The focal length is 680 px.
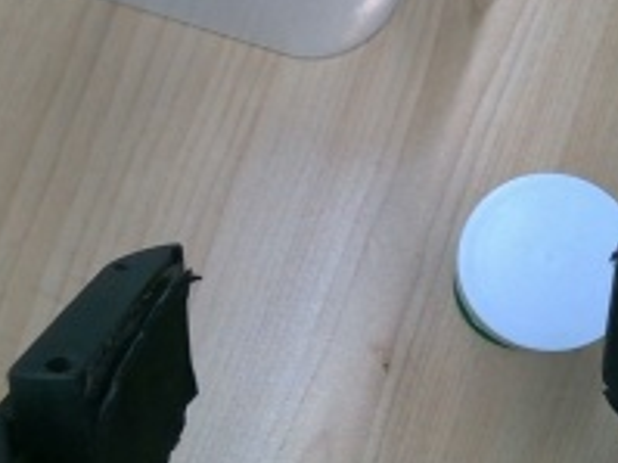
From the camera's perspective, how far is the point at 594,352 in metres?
0.190

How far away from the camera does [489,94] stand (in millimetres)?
208

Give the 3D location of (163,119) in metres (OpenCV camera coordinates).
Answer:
(-0.048, -0.037, 0.226)

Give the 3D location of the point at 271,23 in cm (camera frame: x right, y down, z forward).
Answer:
(-1.1, -6.3, 20.5)

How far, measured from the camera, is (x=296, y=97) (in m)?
0.219

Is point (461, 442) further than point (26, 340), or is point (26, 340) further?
point (26, 340)

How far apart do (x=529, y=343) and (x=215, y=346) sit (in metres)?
0.102

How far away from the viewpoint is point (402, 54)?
215 millimetres

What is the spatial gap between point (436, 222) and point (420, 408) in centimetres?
5.6

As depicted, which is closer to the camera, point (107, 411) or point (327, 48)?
point (107, 411)

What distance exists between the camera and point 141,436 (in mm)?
81

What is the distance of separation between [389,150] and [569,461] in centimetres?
10.5

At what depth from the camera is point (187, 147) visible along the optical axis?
223mm

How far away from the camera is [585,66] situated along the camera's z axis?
0.670 feet

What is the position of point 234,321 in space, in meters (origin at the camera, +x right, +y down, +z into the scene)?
(-0.023, 0.028, 0.210)

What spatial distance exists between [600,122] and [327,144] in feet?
0.273

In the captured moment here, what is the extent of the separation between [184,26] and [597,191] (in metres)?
0.147

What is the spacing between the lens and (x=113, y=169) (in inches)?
8.89

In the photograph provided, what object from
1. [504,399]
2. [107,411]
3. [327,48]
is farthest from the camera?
[327,48]

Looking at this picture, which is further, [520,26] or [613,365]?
[520,26]

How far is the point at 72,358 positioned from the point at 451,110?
163mm

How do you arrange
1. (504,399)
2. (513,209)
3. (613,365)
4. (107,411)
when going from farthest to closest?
(504,399), (513,209), (613,365), (107,411)

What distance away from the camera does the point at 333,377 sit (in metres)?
0.202
